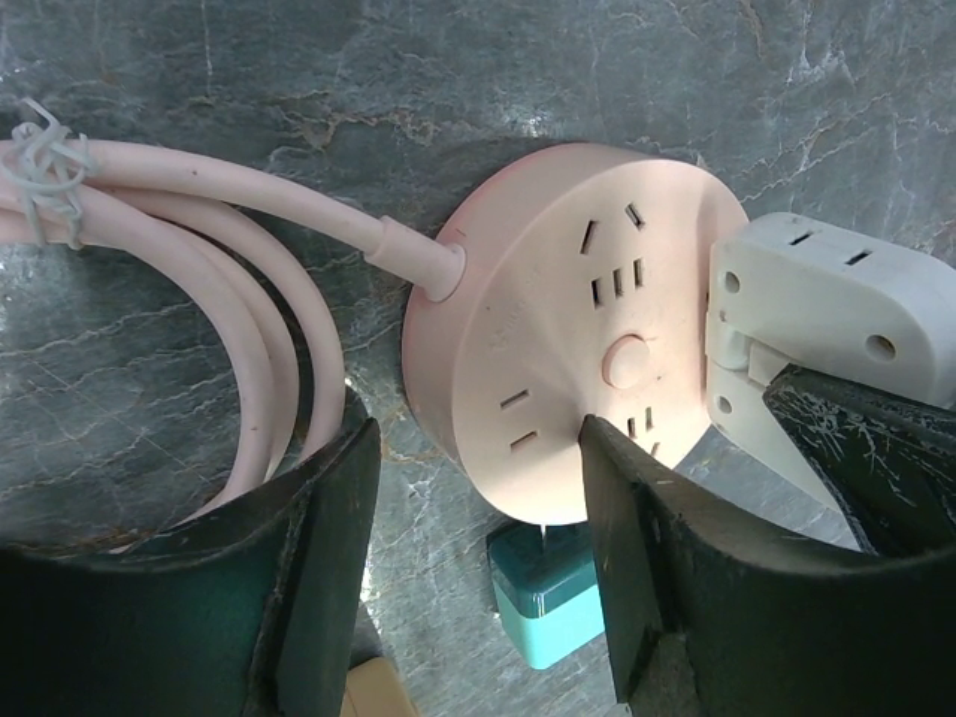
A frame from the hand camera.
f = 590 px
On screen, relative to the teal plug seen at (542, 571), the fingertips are higher.
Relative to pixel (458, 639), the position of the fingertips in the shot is higher.
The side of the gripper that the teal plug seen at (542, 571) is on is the right.
